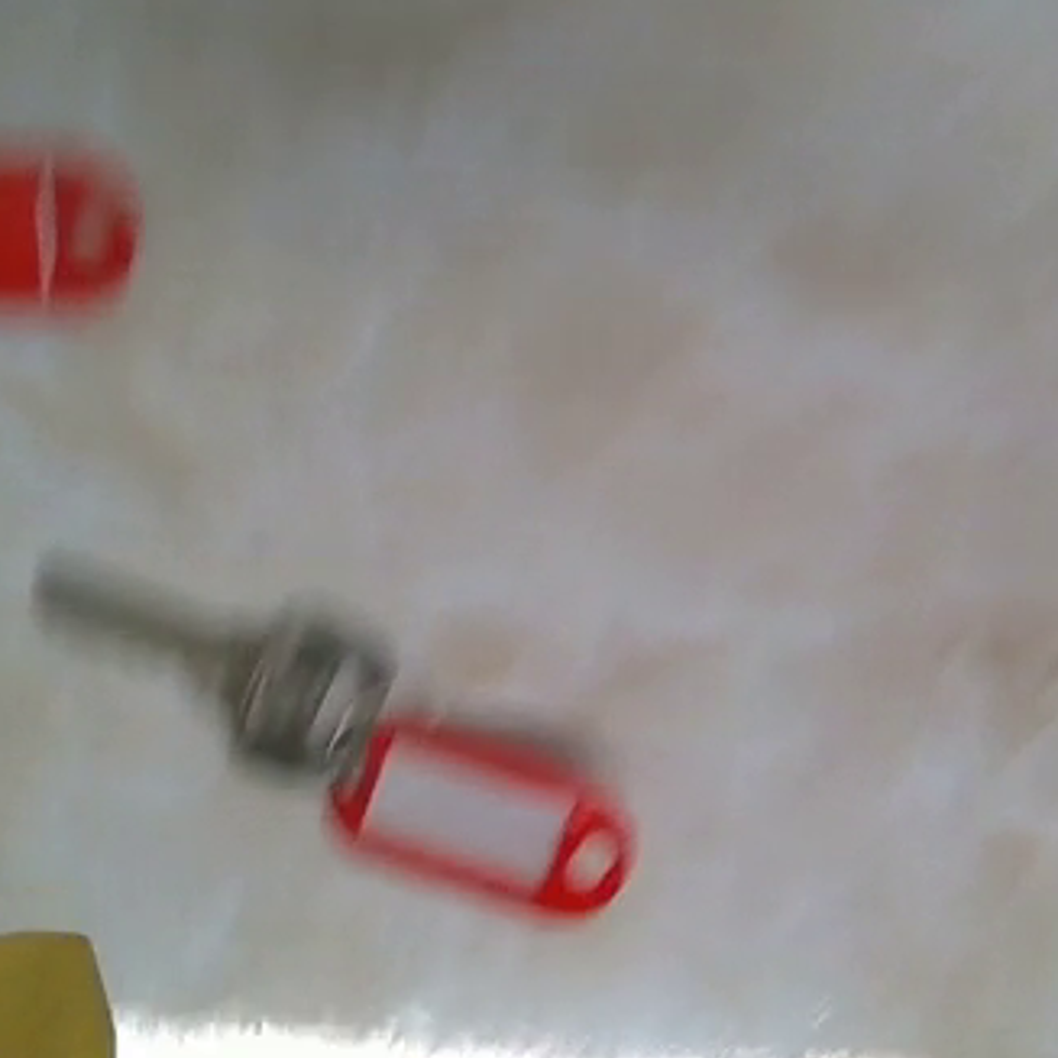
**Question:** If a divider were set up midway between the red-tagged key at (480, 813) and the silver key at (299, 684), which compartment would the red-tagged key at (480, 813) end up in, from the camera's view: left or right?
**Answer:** right

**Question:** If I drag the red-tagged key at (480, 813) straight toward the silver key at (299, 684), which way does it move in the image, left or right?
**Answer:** left

